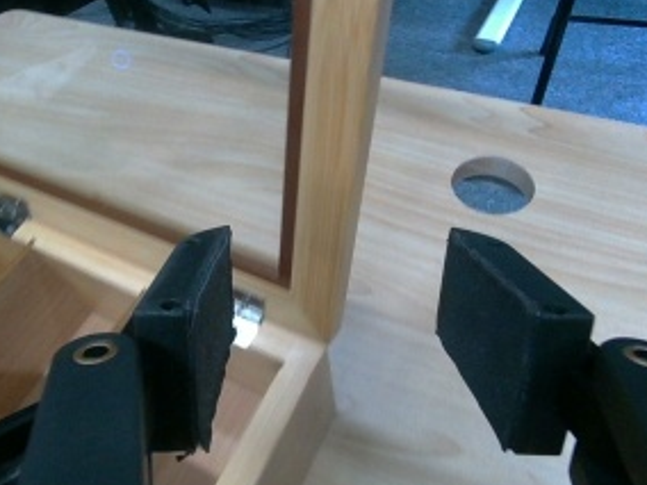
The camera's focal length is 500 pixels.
Q1. farther from camera: pixel (199, 324) than pixel (297, 413)? (yes/no)
A1. No.

Q2. pixel (130, 422) vs pixel (431, 39), which is further away
A2. Pixel (431, 39).

Q3. Checking: how far is pixel (53, 242) from my camera right now?
A3. 22.3 cm.

Q4. the camera and pixel (443, 153) more than 20 cm apart? (yes/no)
A4. Yes.

Q5. From this vantage point, how far off is pixel (495, 410)?
A5. 8.5 cm.

